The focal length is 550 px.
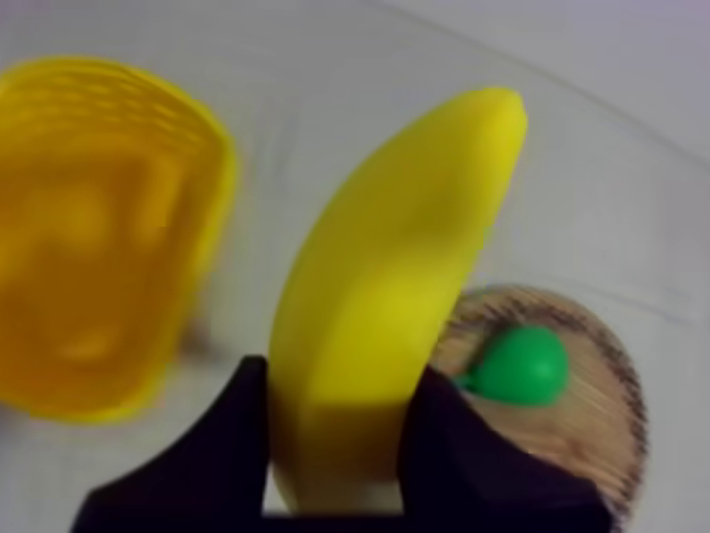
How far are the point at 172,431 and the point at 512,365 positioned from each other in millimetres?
287

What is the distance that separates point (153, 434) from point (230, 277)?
0.482 feet

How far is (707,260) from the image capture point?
1.993 feet

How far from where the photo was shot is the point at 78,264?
16.01 inches

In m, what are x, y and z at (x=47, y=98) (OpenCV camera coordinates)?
(-0.229, -0.127, 0.351)

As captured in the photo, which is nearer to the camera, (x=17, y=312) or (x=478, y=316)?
(x=17, y=312)

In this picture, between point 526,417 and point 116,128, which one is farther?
point 526,417

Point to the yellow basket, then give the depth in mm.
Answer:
(63,284), 400 mm

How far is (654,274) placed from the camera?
22.63 inches

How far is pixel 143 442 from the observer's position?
408 millimetres

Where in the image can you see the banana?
[394,271]

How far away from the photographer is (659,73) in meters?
0.51

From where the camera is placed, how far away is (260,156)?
1.558 ft

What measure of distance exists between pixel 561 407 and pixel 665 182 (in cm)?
32.1

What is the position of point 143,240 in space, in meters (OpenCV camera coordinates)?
(-0.172, -0.022, 0.425)

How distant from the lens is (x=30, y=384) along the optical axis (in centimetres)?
33.5

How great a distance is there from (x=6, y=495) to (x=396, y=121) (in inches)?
19.46

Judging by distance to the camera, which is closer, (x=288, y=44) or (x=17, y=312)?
(x=17, y=312)

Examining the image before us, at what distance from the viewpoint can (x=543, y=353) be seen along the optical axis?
17.32 inches
